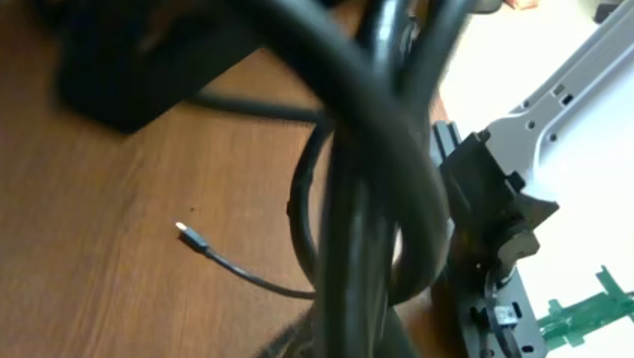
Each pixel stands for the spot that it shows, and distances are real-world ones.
Straight-line distance, point (286,157) to point (528,77): 1.68 meters.
The camera sees point (616,279) at a depth of 1.38 meters.
The distance between the lens and point (585,342) is 1.29 meters.
